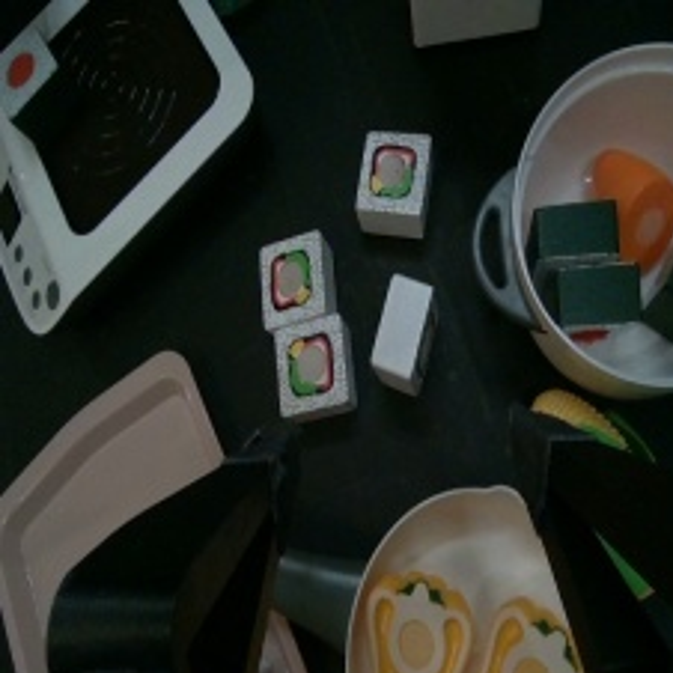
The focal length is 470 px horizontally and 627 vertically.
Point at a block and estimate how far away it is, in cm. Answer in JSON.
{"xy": [394, 174], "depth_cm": 25.2}
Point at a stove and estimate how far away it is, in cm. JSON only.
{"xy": [108, 108], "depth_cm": 28.5}
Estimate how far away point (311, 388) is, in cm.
24.0
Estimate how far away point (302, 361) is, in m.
0.244
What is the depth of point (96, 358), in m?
0.292
